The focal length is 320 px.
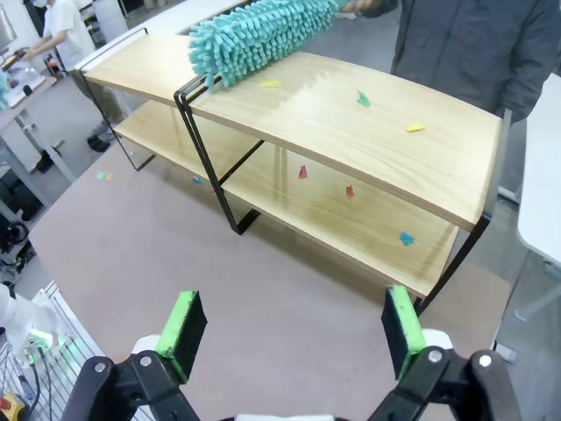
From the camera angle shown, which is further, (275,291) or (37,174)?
(37,174)

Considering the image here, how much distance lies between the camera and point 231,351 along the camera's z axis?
1.796 feet

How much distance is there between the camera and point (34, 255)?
69.55 inches

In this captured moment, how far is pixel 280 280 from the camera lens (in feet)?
2.039

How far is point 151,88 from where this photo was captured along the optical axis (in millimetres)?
475

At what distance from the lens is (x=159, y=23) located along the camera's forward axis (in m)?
1.506

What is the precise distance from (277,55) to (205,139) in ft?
0.863

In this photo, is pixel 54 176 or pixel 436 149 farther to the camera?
pixel 54 176

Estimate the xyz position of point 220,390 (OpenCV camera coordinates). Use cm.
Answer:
(-10.9, 31.4, 50.5)

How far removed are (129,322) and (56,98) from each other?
12.944 ft

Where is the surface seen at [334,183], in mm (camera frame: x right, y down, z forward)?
(92, -56, 540)

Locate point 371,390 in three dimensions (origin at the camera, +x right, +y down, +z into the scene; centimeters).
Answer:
(15.5, 30.1, 47.5)

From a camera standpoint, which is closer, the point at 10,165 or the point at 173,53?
the point at 173,53

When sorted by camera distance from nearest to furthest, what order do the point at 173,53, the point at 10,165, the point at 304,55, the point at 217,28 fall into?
1. the point at 217,28
2. the point at 304,55
3. the point at 173,53
4. the point at 10,165

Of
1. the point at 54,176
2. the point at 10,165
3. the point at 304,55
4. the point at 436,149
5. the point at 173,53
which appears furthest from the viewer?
the point at 54,176

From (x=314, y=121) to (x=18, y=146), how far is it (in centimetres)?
371.0

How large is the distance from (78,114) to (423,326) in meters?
3.476

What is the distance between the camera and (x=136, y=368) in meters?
0.085

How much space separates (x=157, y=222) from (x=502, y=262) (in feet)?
5.434

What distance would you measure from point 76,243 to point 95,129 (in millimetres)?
2202

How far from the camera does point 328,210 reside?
509 mm

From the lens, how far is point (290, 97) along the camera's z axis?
40.2 cm

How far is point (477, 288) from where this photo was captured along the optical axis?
54.5cm
